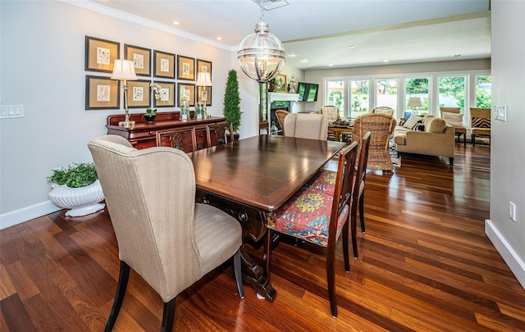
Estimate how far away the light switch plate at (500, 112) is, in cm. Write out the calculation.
Edge pixels: (501, 105), (501, 120)
True span ≈ 12.0 cm
Apparent span = 120 − 105 = 15 px
Focal length ≈ 260 px
Distance = focal length × true span / apparent span = 260 × 12.0 / 15 = 208.0 cm
